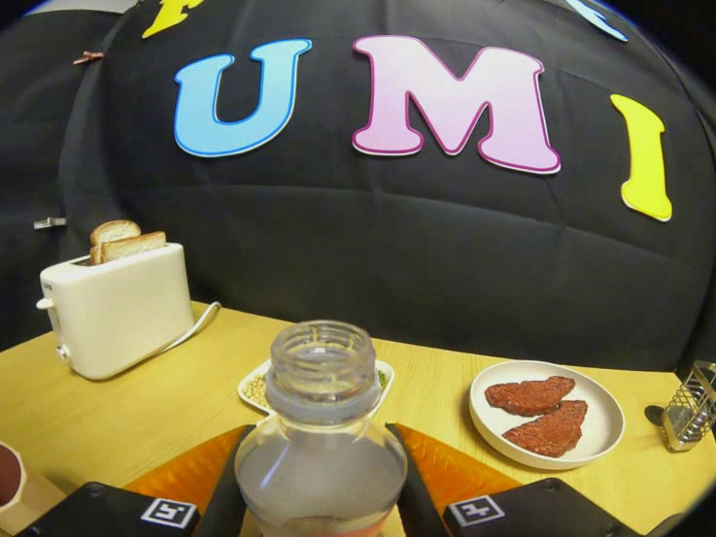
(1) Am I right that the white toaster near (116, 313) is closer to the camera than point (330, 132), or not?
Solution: Yes
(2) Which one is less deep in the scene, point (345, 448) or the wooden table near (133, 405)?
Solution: Of point (345, 448) and the wooden table near (133, 405), the shallower in depth is point (345, 448).
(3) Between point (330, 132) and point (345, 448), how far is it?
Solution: The direct distance between point (345, 448) and point (330, 132) works out to 0.53 metres.
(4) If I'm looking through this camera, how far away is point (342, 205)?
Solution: Point (342, 205) appears at a camera distance of 0.52 metres.
